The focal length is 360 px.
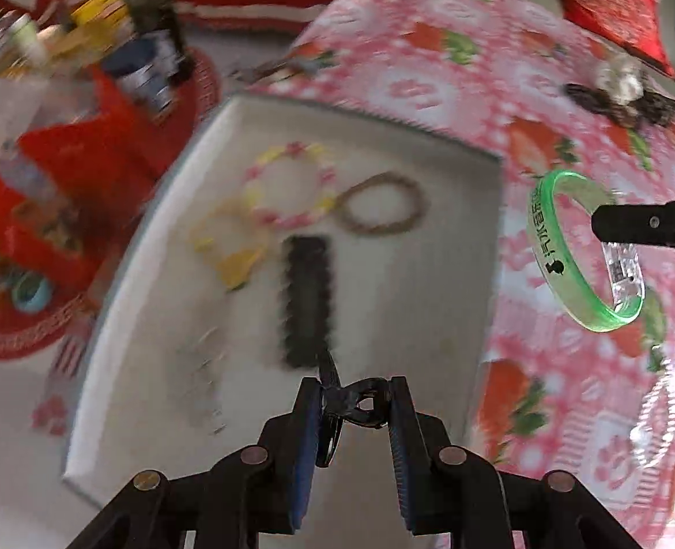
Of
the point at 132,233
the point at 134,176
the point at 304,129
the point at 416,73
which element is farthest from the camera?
the point at 134,176

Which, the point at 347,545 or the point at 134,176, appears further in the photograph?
the point at 134,176

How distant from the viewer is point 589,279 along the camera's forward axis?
0.763 ft

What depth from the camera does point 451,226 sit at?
0.236 m

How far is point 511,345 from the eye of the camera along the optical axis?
0.212 metres

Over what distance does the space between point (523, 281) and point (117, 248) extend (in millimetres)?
283

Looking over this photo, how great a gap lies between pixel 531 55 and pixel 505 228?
29.9 cm

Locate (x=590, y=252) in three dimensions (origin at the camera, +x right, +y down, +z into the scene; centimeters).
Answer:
(20.9, -2.1, 24.2)

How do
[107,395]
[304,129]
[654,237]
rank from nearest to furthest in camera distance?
[654,237], [107,395], [304,129]

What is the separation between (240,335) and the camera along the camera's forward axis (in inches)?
8.00

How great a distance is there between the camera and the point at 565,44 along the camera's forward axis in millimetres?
379

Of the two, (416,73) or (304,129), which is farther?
(416,73)

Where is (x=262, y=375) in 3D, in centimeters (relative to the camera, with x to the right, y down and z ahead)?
(-4.3, 5.7, 19.5)

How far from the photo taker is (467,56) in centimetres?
32.6

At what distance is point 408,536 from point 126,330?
0.215m

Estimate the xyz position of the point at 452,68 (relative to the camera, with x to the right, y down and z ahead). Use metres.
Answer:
(0.117, -0.218, 0.314)

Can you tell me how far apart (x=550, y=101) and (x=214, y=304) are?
0.388m

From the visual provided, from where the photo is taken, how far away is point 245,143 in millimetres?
258

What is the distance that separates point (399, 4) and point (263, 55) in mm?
859

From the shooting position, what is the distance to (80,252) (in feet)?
1.293

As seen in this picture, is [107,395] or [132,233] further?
[132,233]

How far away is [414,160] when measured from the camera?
0.253 metres

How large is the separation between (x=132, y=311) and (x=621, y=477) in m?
0.376
